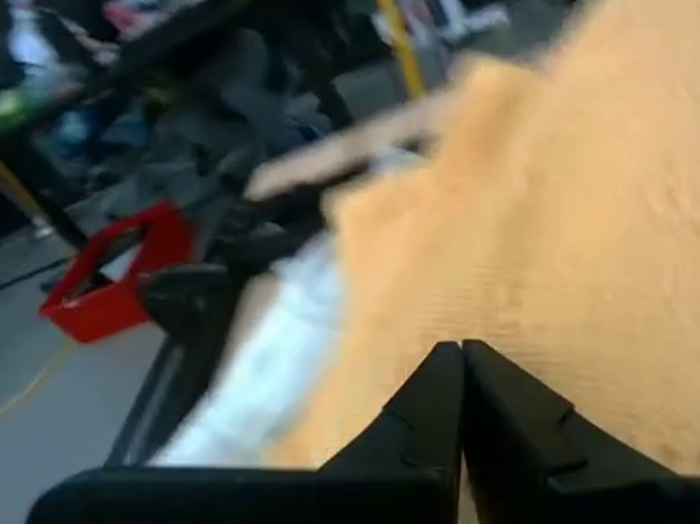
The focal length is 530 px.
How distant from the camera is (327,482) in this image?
1.35 inches

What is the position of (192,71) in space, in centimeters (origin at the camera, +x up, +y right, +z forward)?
(79.8, -65.2, 230.1)

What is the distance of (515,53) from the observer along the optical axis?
2.212 meters

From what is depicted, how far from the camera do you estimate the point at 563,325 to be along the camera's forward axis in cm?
11.9

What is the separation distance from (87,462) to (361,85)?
1833mm

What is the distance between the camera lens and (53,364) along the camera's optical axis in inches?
93.16

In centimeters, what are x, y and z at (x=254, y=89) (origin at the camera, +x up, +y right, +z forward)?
(74.7, -40.5, 235.9)

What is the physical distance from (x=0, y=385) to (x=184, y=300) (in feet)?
8.376

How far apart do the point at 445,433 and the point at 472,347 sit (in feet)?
0.115

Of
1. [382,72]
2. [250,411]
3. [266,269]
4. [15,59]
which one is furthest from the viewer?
[382,72]

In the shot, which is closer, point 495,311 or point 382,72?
point 495,311

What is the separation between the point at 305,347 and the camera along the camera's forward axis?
24.1cm

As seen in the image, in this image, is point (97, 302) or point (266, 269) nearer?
point (266, 269)

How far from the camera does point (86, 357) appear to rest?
2.266 meters

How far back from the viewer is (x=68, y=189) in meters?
2.964

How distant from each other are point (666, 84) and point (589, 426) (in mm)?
119

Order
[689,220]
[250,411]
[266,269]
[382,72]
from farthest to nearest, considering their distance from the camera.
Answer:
[382,72]
[266,269]
[250,411]
[689,220]

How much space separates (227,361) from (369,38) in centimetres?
235.2

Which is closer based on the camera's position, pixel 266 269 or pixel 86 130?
pixel 266 269

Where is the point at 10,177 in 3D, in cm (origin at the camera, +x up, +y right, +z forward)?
(37.5, -150.9, 250.5)

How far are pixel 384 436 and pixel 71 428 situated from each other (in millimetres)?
2169

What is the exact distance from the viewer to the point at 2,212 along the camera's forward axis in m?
3.582

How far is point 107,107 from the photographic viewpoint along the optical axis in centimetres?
277.5
